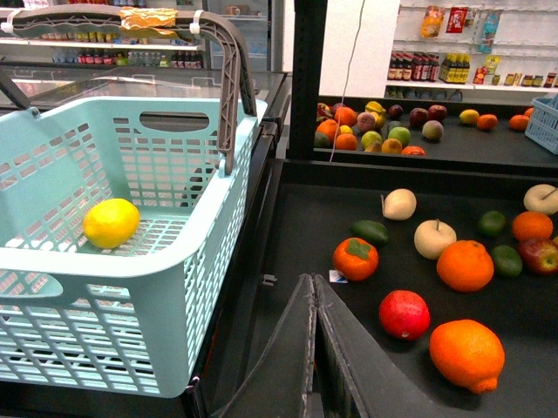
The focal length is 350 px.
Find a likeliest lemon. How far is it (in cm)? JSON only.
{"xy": [111, 222], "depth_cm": 46.7}
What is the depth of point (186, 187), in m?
0.555
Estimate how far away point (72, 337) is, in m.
0.255
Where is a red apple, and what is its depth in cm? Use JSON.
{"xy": [404, 311], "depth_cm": 54.7}
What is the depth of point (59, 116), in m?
0.450
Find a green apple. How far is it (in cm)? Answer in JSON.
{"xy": [370, 137], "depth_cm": 123.7}
